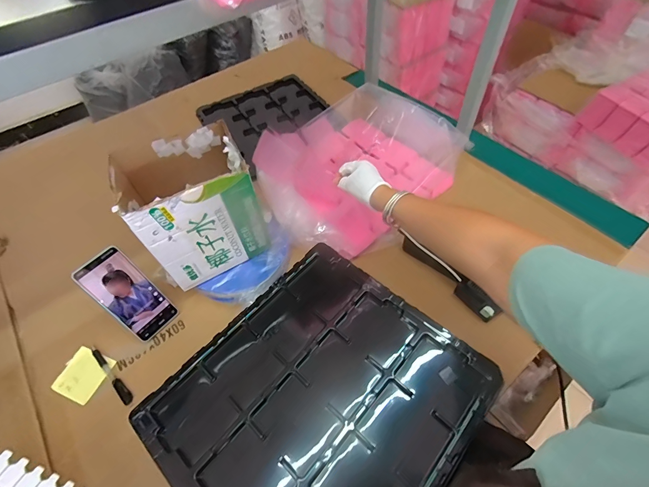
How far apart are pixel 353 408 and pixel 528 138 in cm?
157.9

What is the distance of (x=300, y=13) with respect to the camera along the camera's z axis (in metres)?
2.18

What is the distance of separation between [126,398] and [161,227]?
285 millimetres

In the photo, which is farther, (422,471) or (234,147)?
(234,147)

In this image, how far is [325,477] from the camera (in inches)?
15.36

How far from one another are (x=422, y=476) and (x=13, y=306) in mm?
762

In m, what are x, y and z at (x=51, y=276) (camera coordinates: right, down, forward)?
(-0.538, 0.065, 0.668)

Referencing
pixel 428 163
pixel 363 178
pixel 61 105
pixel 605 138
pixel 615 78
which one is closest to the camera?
pixel 363 178

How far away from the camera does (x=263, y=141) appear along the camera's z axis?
670 millimetres

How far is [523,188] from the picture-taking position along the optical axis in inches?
29.16

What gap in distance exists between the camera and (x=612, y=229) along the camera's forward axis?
74.9cm

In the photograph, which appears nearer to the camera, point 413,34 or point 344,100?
point 344,100

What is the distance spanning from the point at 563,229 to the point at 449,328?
0.36 meters

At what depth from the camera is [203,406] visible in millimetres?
448

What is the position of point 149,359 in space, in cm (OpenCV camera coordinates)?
(-30.0, 19.9, 57.9)

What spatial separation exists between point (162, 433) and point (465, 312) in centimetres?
49.0

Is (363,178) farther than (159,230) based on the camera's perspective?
Yes

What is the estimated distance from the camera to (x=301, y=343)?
49.0 centimetres

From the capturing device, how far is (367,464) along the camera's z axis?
39.8 centimetres

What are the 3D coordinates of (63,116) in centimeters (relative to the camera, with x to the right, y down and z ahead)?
(-169.8, -82.5, 219.8)

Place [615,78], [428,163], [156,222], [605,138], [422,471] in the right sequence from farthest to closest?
1. [615,78]
2. [605,138]
3. [428,163]
4. [156,222]
5. [422,471]

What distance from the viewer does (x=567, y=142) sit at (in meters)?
1.42

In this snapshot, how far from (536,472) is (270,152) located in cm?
61.3
